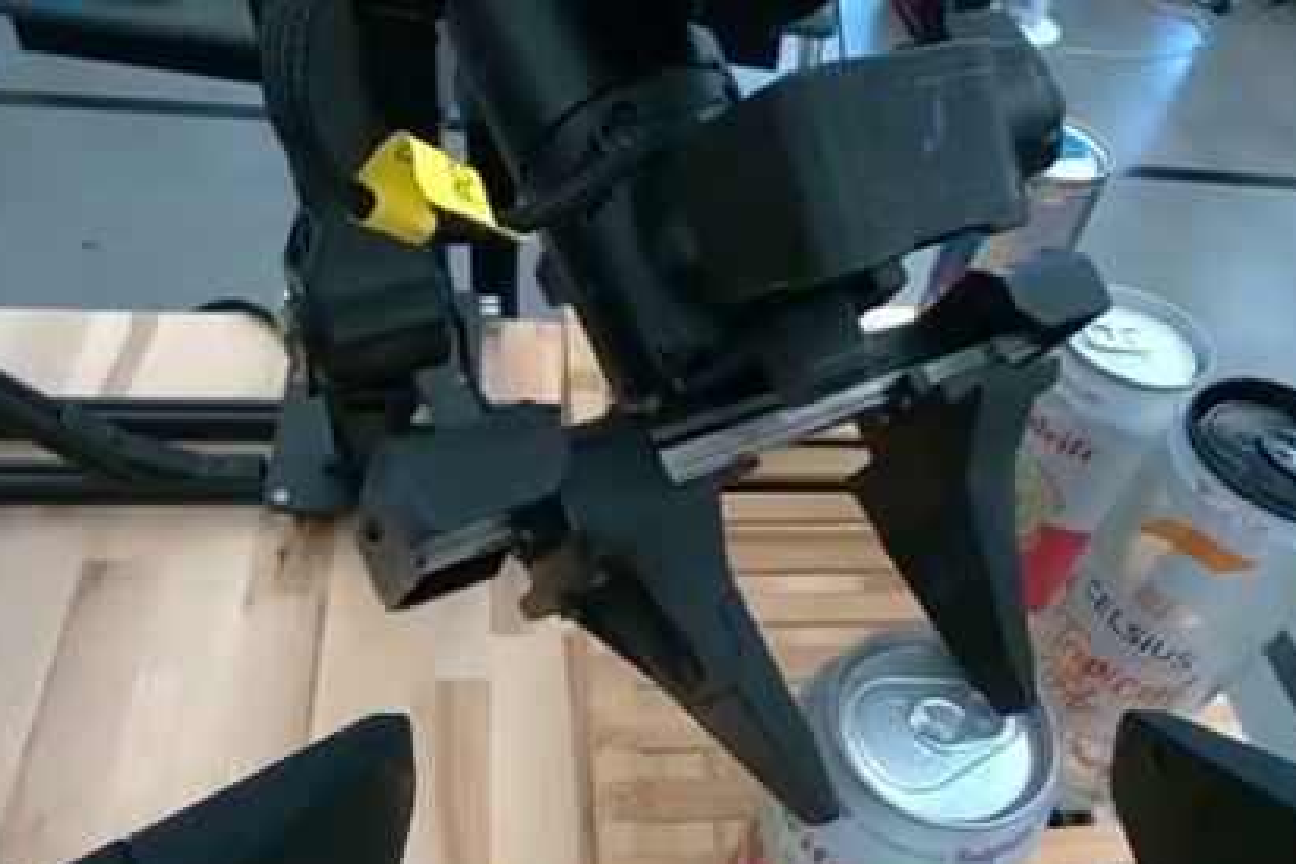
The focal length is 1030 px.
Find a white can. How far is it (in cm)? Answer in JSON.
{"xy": [1259, 499], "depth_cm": 25.1}
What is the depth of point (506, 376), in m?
0.712
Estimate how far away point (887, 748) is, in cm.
23.2
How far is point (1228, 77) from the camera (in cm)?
331.6
